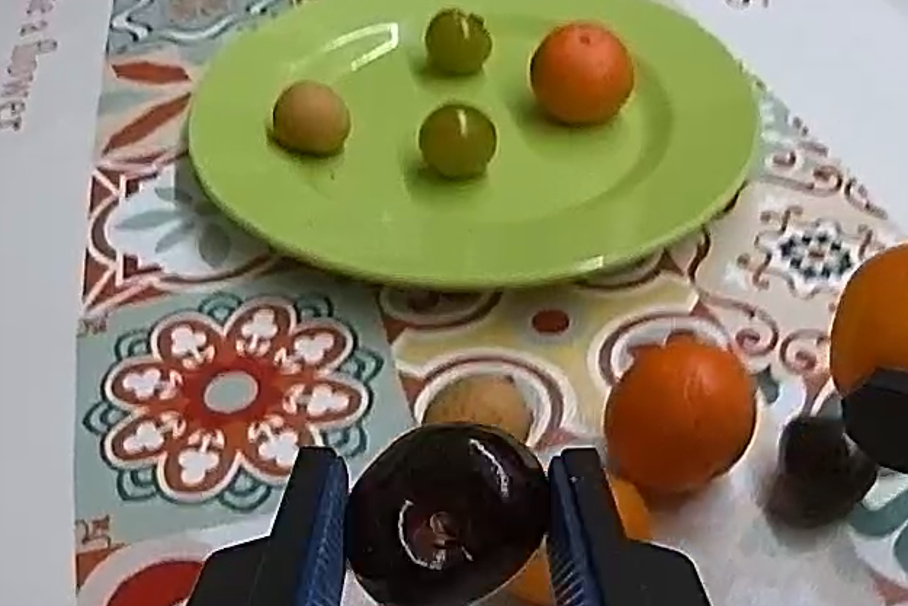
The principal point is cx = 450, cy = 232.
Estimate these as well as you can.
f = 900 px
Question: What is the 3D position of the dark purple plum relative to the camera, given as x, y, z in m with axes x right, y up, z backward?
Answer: (0.000, -0.035, -0.112)

